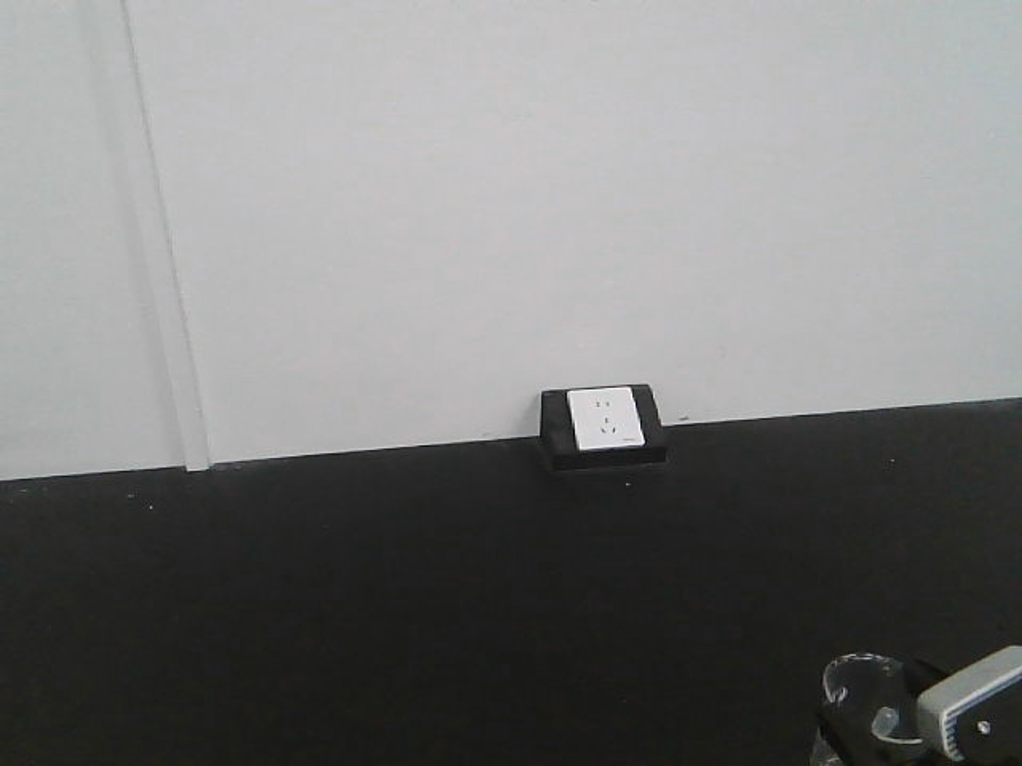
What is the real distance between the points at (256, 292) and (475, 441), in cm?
33.2
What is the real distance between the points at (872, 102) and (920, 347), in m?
0.355
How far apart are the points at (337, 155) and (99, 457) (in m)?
0.480
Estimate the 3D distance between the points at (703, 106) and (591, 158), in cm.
14.3
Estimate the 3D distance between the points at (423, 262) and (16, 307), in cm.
45.5
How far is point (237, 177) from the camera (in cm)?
86.3
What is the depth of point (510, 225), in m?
0.932
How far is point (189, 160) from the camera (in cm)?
85.0
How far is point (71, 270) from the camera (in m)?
0.873
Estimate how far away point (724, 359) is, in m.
1.048
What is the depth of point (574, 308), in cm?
99.0
